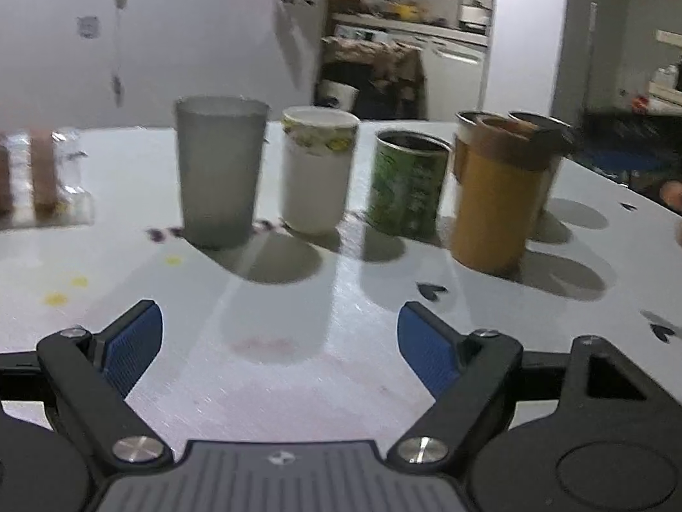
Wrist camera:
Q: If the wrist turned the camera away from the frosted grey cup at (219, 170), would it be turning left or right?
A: right
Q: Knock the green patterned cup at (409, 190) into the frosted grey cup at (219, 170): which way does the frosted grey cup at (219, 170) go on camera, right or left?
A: left
